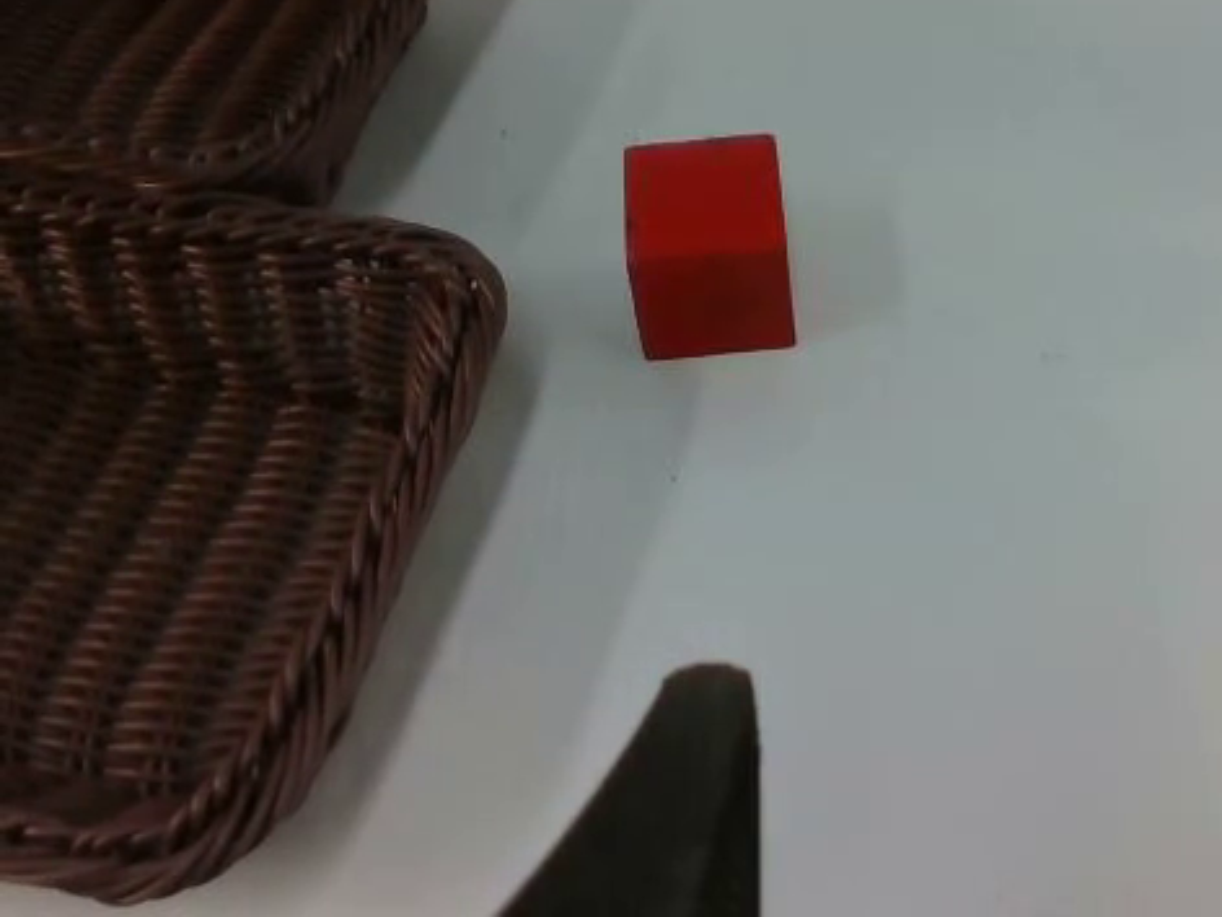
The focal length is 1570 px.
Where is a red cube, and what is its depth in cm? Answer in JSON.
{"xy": [705, 198], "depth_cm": 47.6}
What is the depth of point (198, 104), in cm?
56.4
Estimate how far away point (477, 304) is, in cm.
43.0
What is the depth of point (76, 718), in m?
0.41
